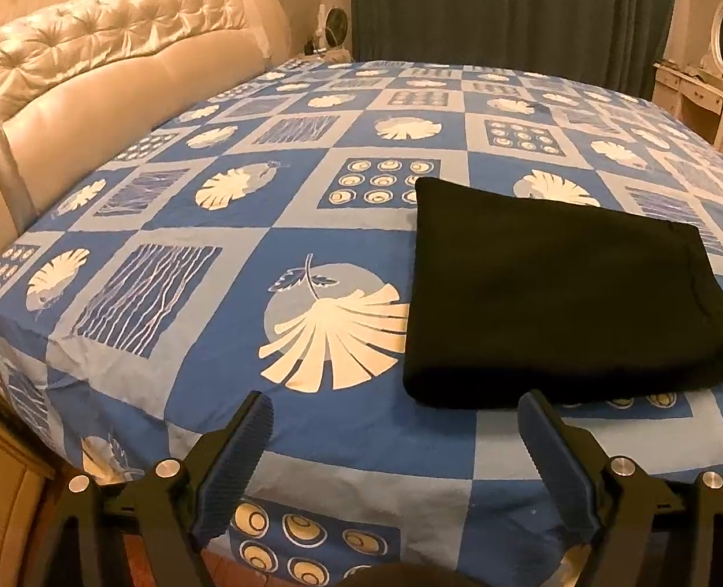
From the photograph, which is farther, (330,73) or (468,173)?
(330,73)

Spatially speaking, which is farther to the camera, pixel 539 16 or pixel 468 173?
pixel 539 16

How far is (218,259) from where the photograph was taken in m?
0.357

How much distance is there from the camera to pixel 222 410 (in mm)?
228

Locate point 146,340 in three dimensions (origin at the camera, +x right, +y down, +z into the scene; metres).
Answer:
(-0.197, 0.041, 0.279)

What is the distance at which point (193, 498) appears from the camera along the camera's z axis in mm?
64

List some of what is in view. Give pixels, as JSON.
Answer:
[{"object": "cream tufted headboard", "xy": [93, 69]}]

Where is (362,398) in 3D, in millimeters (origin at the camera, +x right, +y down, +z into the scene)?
(0, 69, 225)

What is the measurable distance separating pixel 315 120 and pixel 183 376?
0.627 metres

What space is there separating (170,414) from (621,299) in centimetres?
34.6

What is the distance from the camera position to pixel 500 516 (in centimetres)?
16.9

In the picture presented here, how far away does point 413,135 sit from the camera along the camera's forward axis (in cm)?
58.5

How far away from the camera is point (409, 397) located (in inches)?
8.73

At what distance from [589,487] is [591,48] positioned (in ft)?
10.916

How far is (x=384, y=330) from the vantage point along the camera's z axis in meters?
0.266

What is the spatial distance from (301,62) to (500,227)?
5.439 ft

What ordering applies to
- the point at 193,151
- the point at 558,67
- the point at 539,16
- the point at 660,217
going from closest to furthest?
the point at 660,217 → the point at 193,151 → the point at 539,16 → the point at 558,67

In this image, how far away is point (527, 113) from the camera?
2.297 ft
